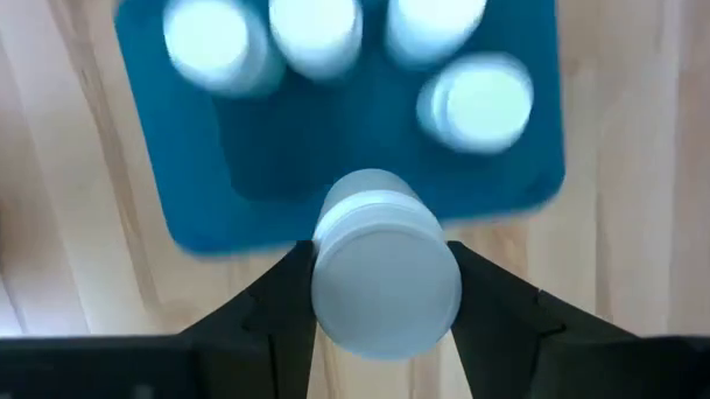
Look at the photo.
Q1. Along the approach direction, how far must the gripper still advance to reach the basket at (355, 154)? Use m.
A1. It's 0.133 meters.

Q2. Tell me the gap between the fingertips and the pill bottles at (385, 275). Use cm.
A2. Approximately 2.2 centimeters.

